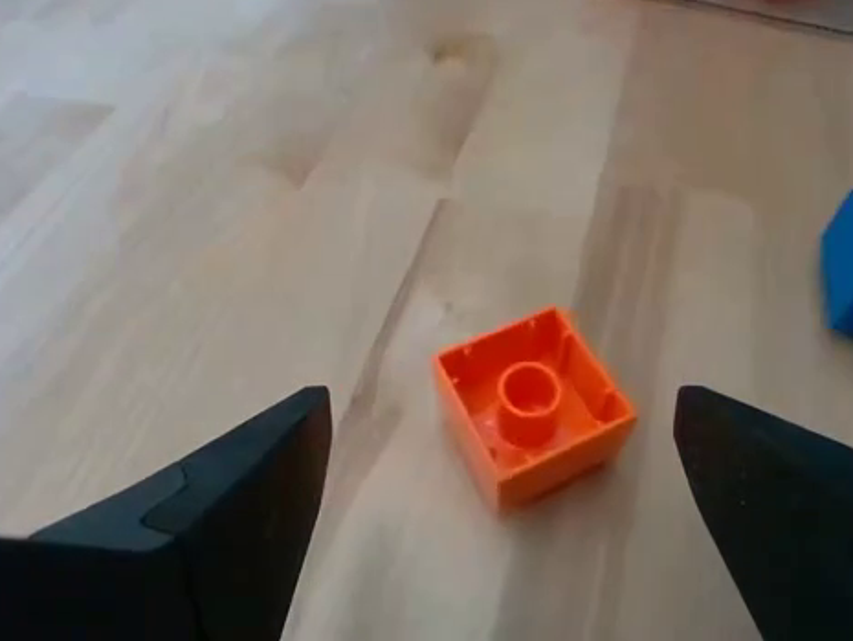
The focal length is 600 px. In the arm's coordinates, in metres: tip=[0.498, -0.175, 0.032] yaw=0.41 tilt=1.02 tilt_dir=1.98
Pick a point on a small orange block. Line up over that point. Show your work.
Small orange block: at (538, 408)
Spot straight below the gripper: (493, 453)
Error right in the image ≈ 0.010 m
Error up in the image ≈ 0.010 m
Image right, in the arm's axes = (cos(yaw), sin(yaw)) = (cos(0.41), sin(0.41)) = (0.917, 0.399)
Image up, in the arm's axes = (-sin(yaw), cos(yaw)) = (-0.399, 0.917)
Move = error right × image right + error up × image up = 0.010 × (0.917, 0.399) + 0.010 × (-0.399, 0.917) = (0.005, 0.013) m
Target = tip + move = (0.498, -0.175) + (0.005, 0.013) = (0.503, -0.162) m
Length of the move = √(0.005² + 0.013²) = 0.014 m
Already lined up (within 0.02 m)? 0.014 < 0.02, so yes
